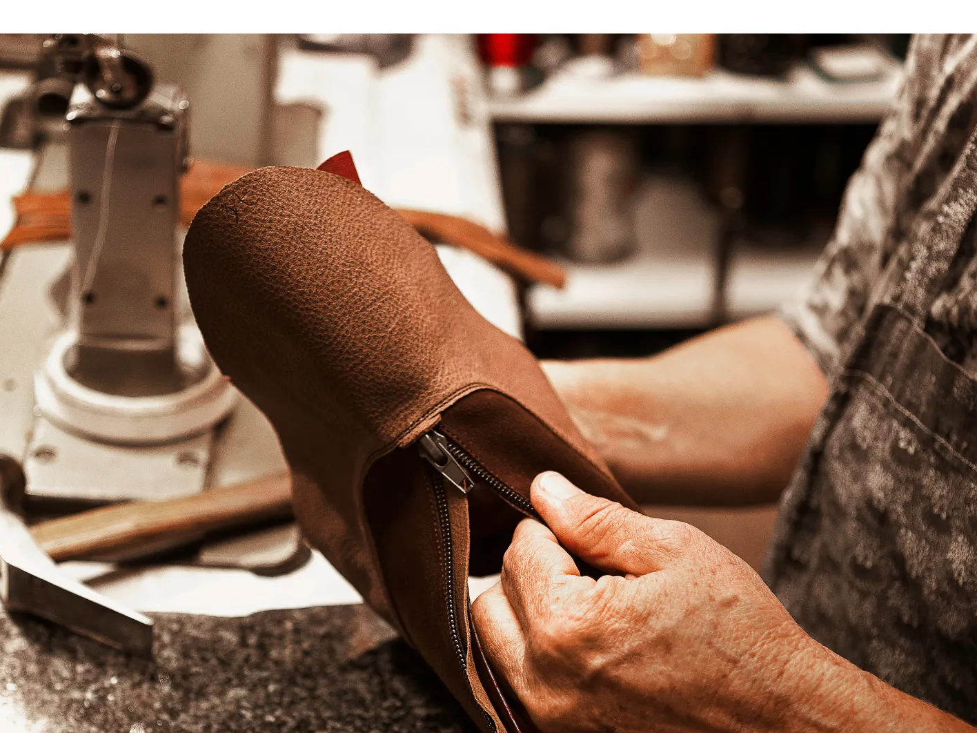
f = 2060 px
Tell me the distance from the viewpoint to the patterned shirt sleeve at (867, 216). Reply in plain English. It's 1.030 m away.
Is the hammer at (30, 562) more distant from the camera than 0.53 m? Yes.
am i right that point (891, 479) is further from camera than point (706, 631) Yes.
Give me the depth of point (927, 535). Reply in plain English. 0.923 m, roughly.
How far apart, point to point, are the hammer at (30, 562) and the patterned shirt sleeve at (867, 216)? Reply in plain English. Roughly 0.450 m in a straight line.
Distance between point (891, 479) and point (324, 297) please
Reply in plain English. Somewhere around 0.299 m.
